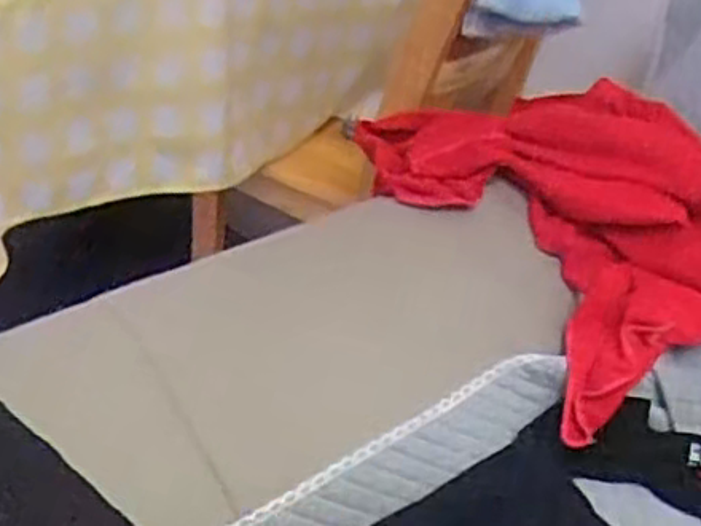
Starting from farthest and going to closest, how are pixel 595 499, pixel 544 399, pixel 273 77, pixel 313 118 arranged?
pixel 313 118
pixel 273 77
pixel 544 399
pixel 595 499

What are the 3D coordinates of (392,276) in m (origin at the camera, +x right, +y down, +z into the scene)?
(0.053, 0.017, 1.208)

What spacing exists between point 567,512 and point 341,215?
441 mm

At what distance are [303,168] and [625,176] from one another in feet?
1.85

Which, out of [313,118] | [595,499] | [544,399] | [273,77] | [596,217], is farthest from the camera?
[313,118]

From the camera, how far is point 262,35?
55.60 inches

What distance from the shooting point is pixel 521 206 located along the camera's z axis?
1.24 metres

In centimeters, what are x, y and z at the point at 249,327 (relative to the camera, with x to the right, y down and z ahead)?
(-12.5, 8.0, 118.5)

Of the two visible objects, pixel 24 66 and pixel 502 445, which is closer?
pixel 502 445

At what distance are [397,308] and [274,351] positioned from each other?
0.17 metres

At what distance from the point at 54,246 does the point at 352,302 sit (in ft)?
1.45

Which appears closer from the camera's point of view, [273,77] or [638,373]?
[638,373]

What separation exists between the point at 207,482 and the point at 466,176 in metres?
0.55

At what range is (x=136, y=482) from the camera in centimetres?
88.7

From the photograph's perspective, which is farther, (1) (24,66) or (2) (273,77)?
(2) (273,77)

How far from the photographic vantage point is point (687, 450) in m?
1.04

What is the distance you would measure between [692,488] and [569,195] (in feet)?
1.33

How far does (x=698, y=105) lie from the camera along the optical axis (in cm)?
124.6

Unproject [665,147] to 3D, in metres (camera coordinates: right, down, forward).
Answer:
(0.404, -0.148, 1.221)

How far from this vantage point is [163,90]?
129.4 centimetres

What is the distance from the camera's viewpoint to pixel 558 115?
131.5cm

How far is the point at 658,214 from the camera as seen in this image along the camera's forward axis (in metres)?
1.18

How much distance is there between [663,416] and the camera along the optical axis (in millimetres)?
1067
